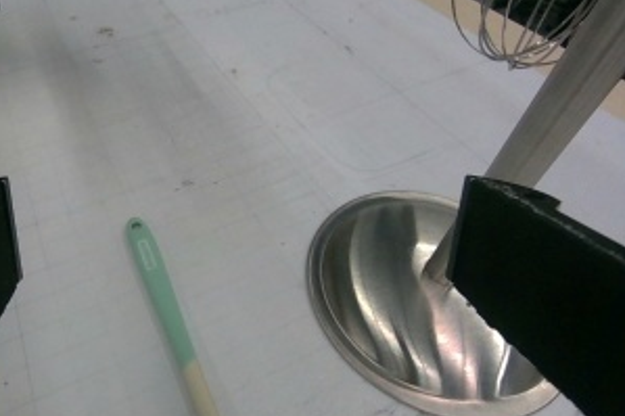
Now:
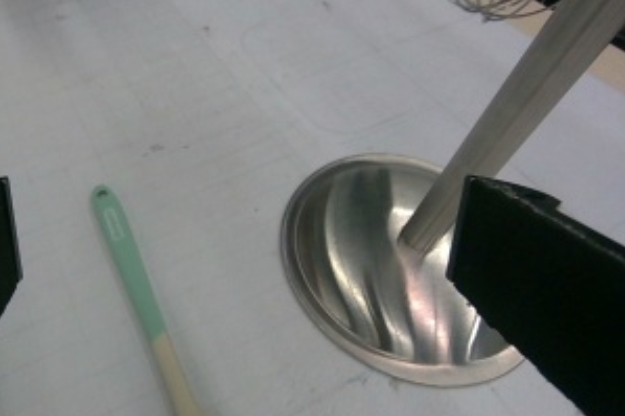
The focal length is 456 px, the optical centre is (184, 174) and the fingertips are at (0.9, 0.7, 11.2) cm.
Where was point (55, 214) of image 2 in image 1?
[92, 244]
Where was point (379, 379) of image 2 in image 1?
[406, 412]
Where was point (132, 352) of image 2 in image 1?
[164, 377]
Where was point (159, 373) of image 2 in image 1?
[189, 399]
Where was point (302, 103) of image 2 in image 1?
[326, 142]
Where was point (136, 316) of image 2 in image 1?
[168, 343]
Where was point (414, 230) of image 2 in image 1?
[438, 265]
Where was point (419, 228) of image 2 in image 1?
[442, 263]
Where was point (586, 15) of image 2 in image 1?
[591, 60]
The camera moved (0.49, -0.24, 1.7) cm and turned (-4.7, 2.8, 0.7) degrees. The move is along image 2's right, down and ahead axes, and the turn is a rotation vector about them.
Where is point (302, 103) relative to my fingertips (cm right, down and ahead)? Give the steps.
Match in image 1: (326, 142)
Lens distortion: small
Corrected for the turn = (326, 142) rotated by (4.7, -2.8, -0.7) degrees = (302, 103)
Shift in x = 302 − 302 = 0 px, too small to triangulate
Depth ≈ 34.7 cm
Right of the camera = (x − centre x) × depth ÷ focal length = (302 − 184) × 34.7 ÷ 456 = 9.0 cm
Down from the camera = (y − centre y) × depth ÷ focal length = (103 − 174) × 34.7 ÷ 456 = -5.4 cm
Offset = (right, down, depth) − fingertips = (9.0, -5.4, 34.7) − (0.9, 0.7, 11.2) = (8.1, -6.1, 23.5) cm
Would the fingertips close on that exact spot? no
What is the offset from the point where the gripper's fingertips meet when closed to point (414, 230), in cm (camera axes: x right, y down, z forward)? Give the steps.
Match in image 1: (438, 265)
Lens distortion: small
Corrected for the turn = (438, 265) rotated by (4.7, -2.8, -0.7) degrees = (407, 222)
Shift in y = 222 − 230 = -8 px, too small to triangulate
Depth ≈ 24.4 cm
Right of the camera = (x − centre x) × depth ÷ focal length = (414 − 184) × 24.4 ÷ 456 = 12.3 cm
Down from the camera = (y − centre y) × depth ÷ focal length = (230 − 174) × 24.4 ÷ 456 = 3.0 cm
Offset = (right, down, depth) − fingertips = (12.3, 3.0, 24.4) − (0.9, 0.7, 11.2) = (11.4, 2.3, 13.2) cm
Would the fingertips close on that exact spot? no
